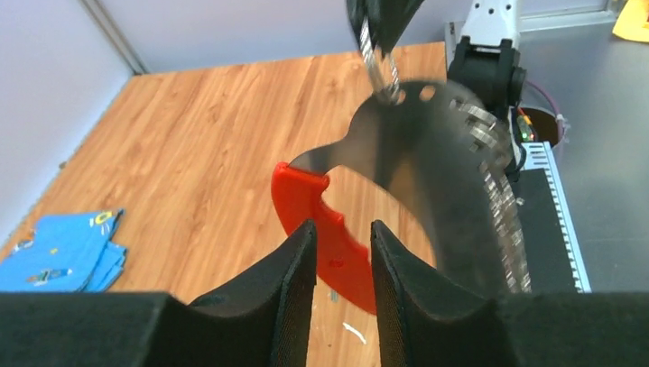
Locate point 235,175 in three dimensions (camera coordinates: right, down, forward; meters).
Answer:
(-0.142, -0.013, 0.629)

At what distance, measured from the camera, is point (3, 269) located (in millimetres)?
586

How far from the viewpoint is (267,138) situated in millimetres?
667

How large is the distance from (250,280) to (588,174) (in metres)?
0.522

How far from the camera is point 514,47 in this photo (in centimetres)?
42.5

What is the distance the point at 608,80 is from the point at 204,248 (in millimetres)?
646

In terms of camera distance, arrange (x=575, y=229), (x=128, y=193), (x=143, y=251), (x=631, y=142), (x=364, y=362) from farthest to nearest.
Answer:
1. (x=128, y=193)
2. (x=143, y=251)
3. (x=631, y=142)
4. (x=575, y=229)
5. (x=364, y=362)

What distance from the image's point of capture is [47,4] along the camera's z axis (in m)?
0.759

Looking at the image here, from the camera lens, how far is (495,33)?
0.423 metres

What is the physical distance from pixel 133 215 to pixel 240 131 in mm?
221

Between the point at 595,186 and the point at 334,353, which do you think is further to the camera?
the point at 595,186

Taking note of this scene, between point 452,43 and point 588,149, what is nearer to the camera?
point 588,149

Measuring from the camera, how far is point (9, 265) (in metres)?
0.587

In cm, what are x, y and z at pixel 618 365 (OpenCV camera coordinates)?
(2.3, 1.5, 3.0)

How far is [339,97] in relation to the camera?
69.0 cm

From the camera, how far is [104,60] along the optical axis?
2.891 feet

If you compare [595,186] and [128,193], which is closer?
[595,186]

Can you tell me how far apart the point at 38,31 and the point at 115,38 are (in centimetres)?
16.9

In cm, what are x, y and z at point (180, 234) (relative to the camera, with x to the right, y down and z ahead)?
(-21.0, 7.5, 57.8)

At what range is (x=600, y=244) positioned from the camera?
41.5cm

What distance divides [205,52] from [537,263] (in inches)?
31.54

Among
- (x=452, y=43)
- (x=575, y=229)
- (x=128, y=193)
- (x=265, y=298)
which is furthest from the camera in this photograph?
(x=452, y=43)

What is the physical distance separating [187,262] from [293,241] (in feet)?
1.533
